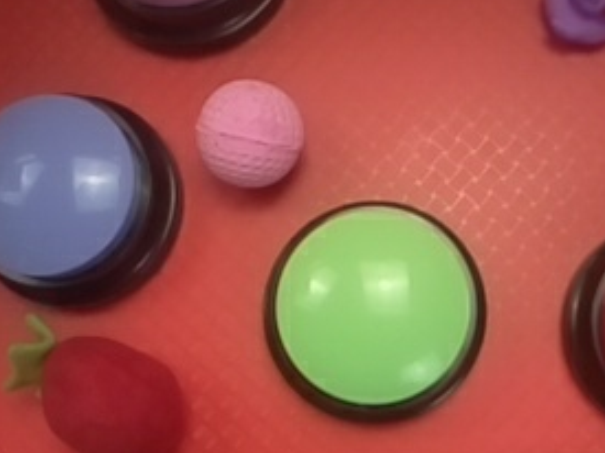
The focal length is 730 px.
1. Locate a purple button with one point. Don't guess: give missing if it isn't shown.
64,190
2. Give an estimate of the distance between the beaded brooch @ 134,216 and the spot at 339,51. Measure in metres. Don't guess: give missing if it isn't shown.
missing
